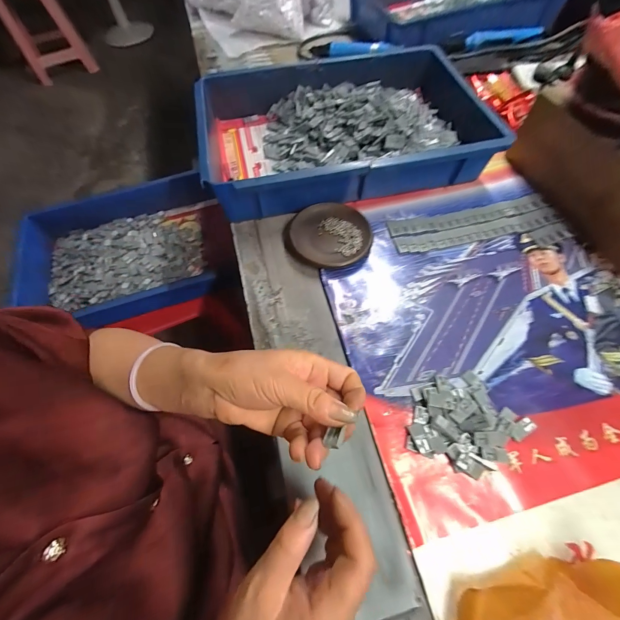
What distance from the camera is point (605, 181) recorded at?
0.380 m

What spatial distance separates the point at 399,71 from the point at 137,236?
61.0cm

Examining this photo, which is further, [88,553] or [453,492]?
[453,492]

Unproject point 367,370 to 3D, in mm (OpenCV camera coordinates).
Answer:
(65, 69, 337)

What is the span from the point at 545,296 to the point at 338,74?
0.503 m

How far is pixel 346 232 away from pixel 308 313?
137 millimetres

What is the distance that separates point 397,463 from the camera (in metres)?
0.291

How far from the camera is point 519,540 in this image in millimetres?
265

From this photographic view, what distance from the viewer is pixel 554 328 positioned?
14.18 inches

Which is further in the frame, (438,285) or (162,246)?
(162,246)

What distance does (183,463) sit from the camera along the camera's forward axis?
33.1 centimetres

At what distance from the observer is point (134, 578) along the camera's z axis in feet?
0.768

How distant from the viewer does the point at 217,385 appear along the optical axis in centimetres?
22.5

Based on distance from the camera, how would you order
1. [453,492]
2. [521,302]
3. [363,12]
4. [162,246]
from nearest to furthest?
[453,492] < [521,302] < [162,246] < [363,12]

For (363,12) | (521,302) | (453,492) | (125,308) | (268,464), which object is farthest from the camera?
(363,12)

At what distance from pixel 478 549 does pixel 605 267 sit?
0.387 metres

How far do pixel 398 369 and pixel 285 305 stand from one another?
158 millimetres

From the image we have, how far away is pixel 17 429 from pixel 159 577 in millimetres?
168

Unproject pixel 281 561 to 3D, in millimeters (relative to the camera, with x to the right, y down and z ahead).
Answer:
(-18, 154, 182)

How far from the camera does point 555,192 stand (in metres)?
0.506

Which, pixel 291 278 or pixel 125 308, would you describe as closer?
pixel 291 278

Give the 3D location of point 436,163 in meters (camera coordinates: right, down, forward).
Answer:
(0.174, -0.202, 0.408)

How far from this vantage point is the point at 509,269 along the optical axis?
0.402 meters
